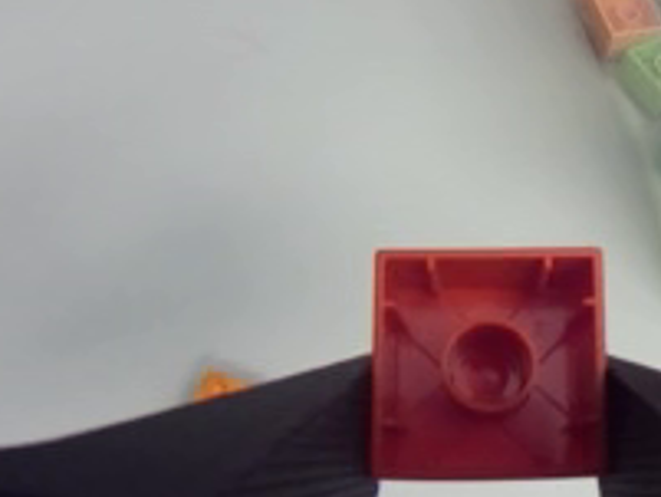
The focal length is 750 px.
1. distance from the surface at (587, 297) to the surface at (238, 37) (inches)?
It's about 12.4 inches.
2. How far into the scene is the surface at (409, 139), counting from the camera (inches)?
It's about 13.5 inches away.
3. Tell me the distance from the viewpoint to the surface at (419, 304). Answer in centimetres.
I'd say 9.9 centimetres.
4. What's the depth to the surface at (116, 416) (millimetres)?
284 millimetres from the camera.
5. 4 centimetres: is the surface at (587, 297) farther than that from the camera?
Yes.
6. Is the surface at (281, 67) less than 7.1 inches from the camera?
No.
